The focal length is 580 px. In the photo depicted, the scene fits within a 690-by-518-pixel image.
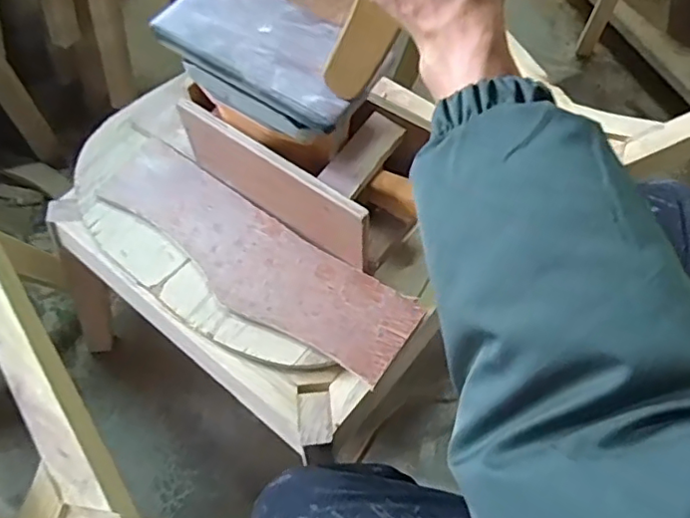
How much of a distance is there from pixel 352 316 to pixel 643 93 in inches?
41.12

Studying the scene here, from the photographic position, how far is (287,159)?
57.7 cm

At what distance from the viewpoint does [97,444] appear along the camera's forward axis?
1.975ft

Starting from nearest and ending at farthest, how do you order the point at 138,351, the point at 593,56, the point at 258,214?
the point at 258,214, the point at 138,351, the point at 593,56

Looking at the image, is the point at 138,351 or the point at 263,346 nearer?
the point at 263,346

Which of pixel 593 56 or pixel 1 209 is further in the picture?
pixel 593 56

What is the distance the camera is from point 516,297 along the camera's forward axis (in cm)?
25.9

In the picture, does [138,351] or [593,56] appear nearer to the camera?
[138,351]

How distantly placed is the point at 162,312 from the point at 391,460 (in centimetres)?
47.2

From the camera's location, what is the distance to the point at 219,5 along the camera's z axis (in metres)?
0.56

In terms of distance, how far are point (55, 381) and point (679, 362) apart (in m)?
0.61

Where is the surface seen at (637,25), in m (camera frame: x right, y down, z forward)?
(0.649, -0.519, 1.288)

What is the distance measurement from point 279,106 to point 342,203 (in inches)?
4.20

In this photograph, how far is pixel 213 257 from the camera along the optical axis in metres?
0.65

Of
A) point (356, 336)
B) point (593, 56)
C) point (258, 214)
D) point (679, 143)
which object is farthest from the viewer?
point (593, 56)

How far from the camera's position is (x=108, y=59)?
1.08 meters

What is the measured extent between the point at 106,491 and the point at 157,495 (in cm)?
40.7

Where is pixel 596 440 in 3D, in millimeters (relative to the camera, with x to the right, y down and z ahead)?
(99, 71, 228)

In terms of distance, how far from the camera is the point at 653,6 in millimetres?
1289

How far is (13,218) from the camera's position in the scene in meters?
1.22

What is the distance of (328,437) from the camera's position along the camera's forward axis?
56.9 centimetres

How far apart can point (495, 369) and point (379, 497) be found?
260 mm

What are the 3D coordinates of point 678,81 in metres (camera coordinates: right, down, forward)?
(0.704, -0.376, 1.225)
